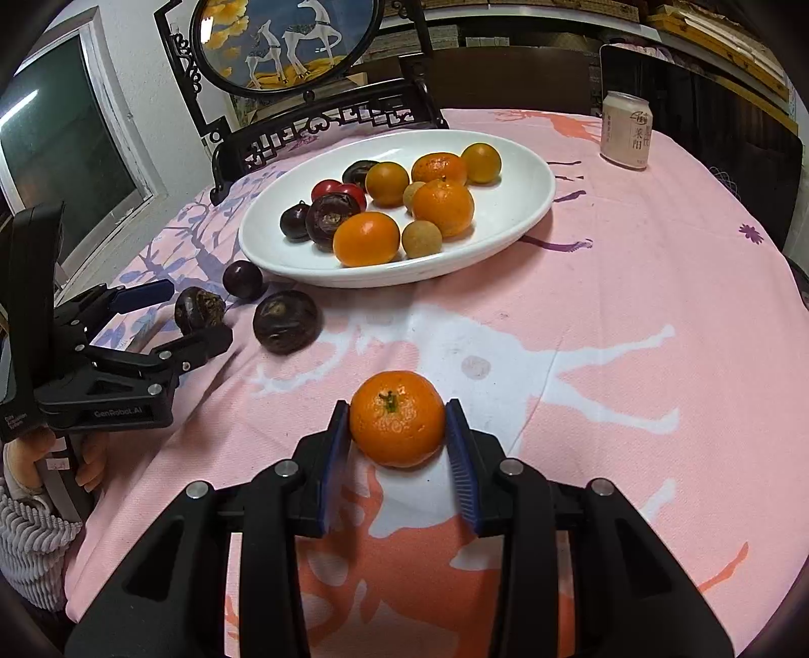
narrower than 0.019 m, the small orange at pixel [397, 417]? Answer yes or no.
no
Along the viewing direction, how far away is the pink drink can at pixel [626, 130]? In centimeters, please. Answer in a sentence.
The pink drink can at pixel [626, 130] sits 22.2 cm from the camera.
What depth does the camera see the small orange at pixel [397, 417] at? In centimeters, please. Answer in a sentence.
The range from the camera to the small orange at pixel [397, 417] is 10.6 cm.
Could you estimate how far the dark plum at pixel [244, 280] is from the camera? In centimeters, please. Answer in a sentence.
From where the picture was taken, the dark plum at pixel [244, 280] is about 20.0 cm away.
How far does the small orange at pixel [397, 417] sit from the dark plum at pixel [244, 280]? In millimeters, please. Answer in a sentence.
From the dark plum at pixel [244, 280] to the small orange at pixel [397, 417] it is 160 mm.
